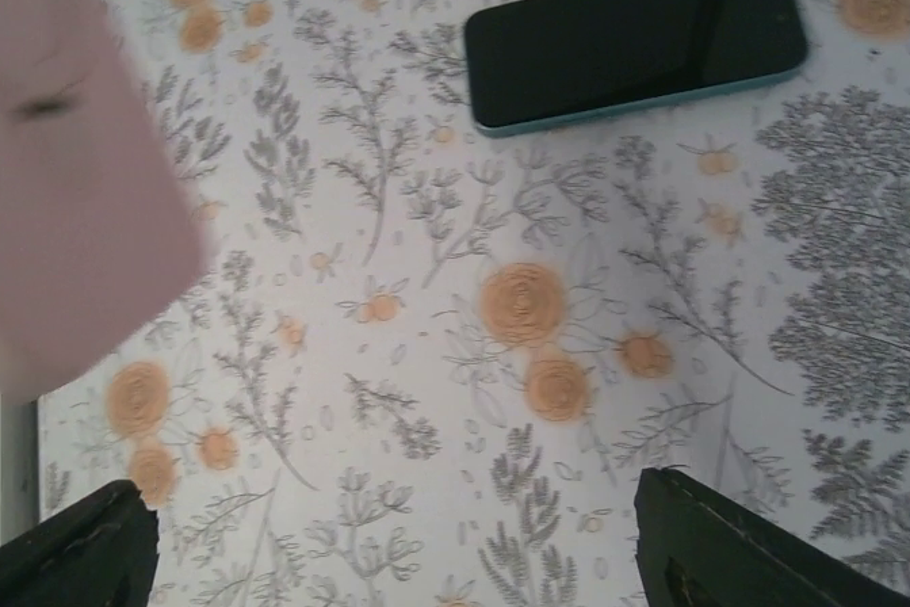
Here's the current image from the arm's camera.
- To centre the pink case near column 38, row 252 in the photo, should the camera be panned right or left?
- left
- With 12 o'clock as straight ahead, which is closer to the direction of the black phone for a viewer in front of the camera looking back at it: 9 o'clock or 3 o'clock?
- 9 o'clock
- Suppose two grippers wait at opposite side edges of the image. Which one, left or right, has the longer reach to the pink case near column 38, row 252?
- right
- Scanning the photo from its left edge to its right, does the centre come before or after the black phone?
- before
